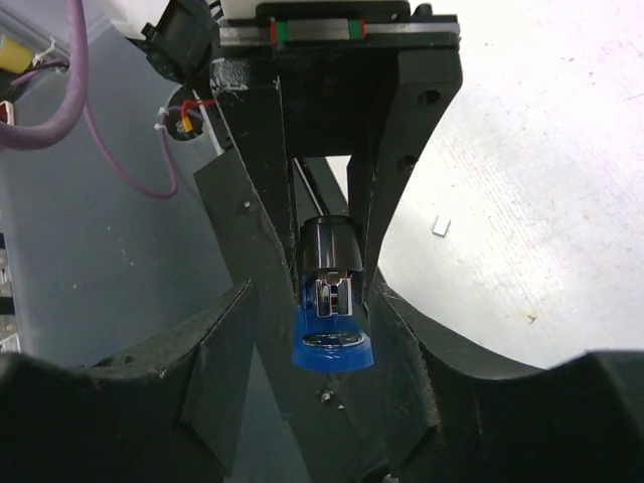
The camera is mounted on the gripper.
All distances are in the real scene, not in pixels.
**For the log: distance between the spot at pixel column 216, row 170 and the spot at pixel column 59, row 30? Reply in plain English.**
The distance of the spot at pixel column 216, row 170 from the spot at pixel column 59, row 30 is about 431 millimetres.

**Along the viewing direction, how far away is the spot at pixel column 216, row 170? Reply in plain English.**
Looking through the camera, the spot at pixel column 216, row 170 is about 527 millimetres away.

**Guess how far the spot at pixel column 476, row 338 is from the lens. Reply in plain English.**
Relative to the camera, the spot at pixel column 476, row 338 sits at a depth of 373 millimetres.

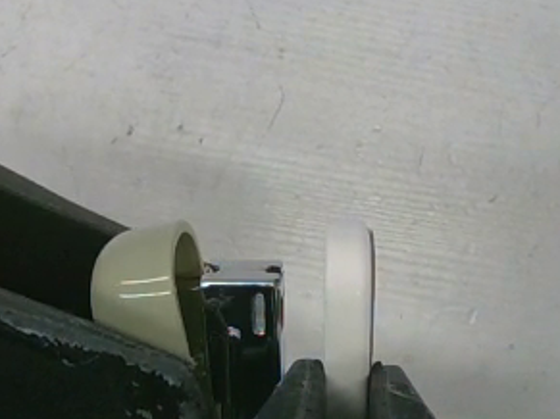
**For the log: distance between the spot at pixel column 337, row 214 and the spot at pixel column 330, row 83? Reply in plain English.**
The distance of the spot at pixel column 337, row 214 from the spot at pixel column 330, row 83 is about 59 millimetres.

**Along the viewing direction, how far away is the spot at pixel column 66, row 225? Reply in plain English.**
Looking through the camera, the spot at pixel column 66, row 225 is about 162 millimetres away.

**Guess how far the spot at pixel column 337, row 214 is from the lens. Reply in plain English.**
Relative to the camera, the spot at pixel column 337, row 214 sits at a depth of 333 millimetres.

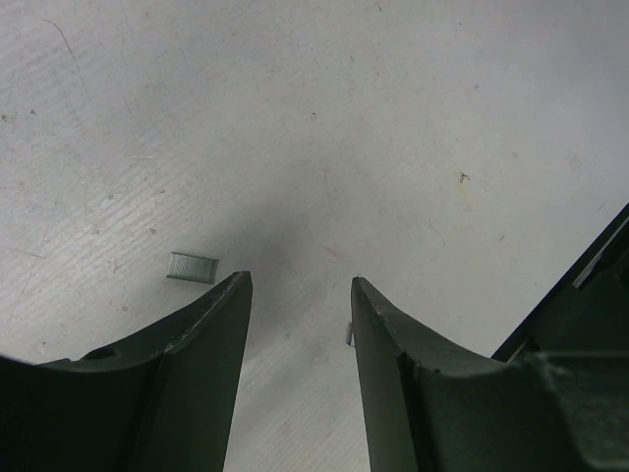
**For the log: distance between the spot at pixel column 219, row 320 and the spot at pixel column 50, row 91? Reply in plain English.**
The distance of the spot at pixel column 219, row 320 from the spot at pixel column 50, row 91 is about 149 millimetres.

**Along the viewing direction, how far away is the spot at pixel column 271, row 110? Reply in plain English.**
Looking through the camera, the spot at pixel column 271, row 110 is about 208 millimetres away.

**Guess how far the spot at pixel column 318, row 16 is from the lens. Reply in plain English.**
Relative to the camera, the spot at pixel column 318, row 16 sits at a depth of 217 millimetres.

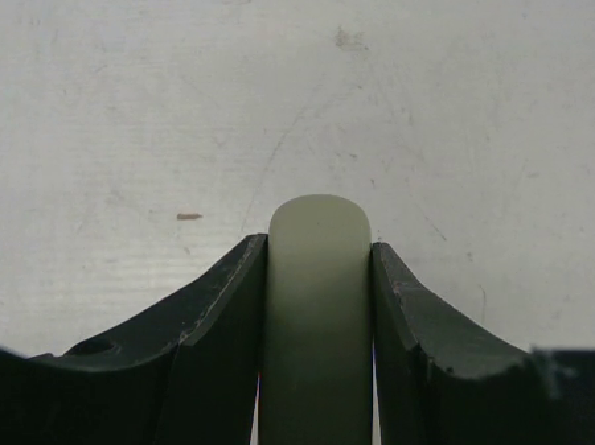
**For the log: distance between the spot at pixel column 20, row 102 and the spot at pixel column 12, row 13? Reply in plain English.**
The distance of the spot at pixel column 20, row 102 from the spot at pixel column 12, row 13 is about 51 millimetres.

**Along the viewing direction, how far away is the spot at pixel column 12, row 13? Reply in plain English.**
Looking through the camera, the spot at pixel column 12, row 13 is about 280 millimetres away.

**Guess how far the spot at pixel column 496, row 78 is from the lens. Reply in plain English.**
Relative to the camera, the spot at pixel column 496, row 78 sits at a depth of 284 millimetres.

